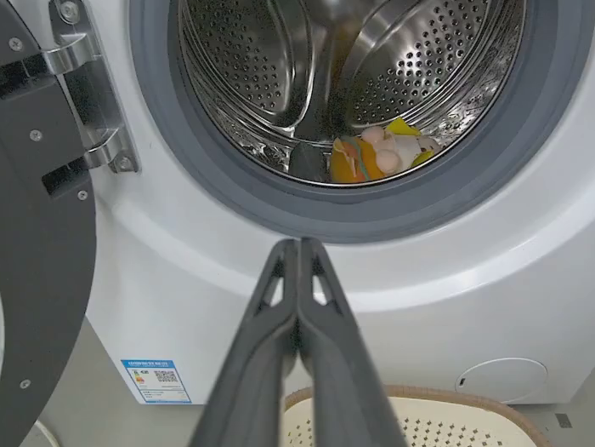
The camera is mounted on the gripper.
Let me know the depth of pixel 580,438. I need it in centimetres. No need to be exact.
54 centimetres

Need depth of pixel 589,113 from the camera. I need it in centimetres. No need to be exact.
33 centimetres

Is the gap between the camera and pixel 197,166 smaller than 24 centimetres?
no

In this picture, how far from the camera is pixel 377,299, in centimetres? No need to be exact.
45 centimetres

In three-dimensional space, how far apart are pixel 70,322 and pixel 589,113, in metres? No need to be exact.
0.47 metres

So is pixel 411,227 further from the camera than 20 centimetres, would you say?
yes

